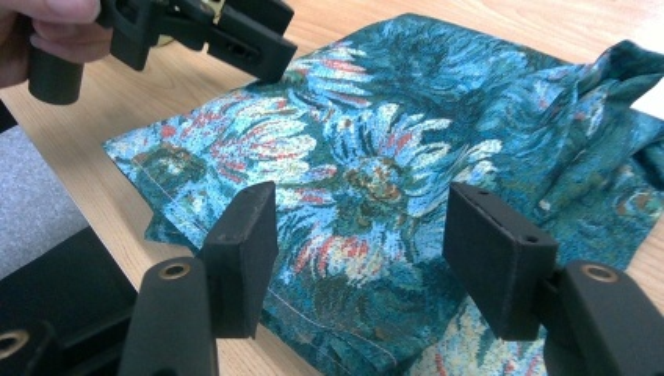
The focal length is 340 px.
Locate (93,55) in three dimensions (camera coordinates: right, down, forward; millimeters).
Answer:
(-138, -78, 196)

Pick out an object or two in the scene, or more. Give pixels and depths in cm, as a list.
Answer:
- cloth (368, 188): 14.9 cm

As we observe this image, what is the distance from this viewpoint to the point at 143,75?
0.28 m

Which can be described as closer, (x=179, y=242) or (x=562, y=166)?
(x=562, y=166)

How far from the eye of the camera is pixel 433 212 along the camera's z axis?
0.459 ft

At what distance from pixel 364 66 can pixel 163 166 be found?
5.07 inches

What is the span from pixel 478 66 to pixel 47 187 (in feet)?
4.47

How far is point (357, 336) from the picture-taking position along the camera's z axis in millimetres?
119

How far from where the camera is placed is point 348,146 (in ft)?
0.52

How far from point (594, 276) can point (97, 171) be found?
10.03 inches

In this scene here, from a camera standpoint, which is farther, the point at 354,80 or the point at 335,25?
the point at 335,25

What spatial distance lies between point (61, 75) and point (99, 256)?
0.357 ft

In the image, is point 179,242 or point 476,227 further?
point 179,242

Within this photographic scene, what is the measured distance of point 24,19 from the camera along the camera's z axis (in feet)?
0.60

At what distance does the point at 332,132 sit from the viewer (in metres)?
0.16

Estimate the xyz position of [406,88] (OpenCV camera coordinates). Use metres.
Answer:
(0.045, -0.059, 0.199)

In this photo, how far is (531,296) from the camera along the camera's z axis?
72 mm

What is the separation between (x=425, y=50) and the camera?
8.63 inches
